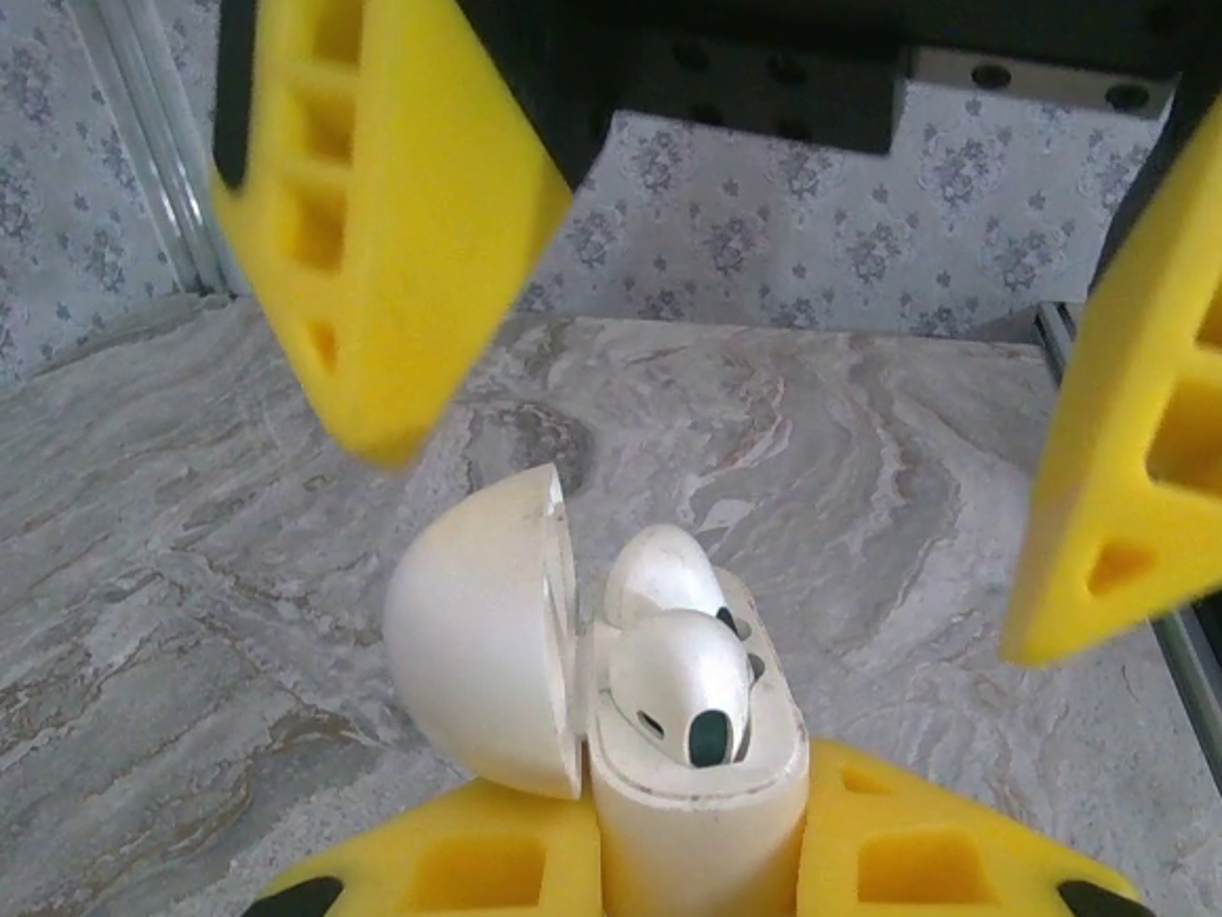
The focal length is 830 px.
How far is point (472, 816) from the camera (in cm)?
7.1
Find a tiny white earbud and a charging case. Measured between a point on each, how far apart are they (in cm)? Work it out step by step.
Tiny white earbud: at (681, 675), depth ≈ 7.2 cm
Charging case: at (498, 662), depth ≈ 6.6 cm
Difference in the image plane ≈ 1.5 cm
Depth difference = 7.2 − 6.6 = 0.6 cm
Straight-line distance = √(difference in the image plane² + depth difference²) = √(1.5² + 0.6²) = 1.6 cm
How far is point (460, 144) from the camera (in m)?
0.110
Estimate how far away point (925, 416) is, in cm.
52.2
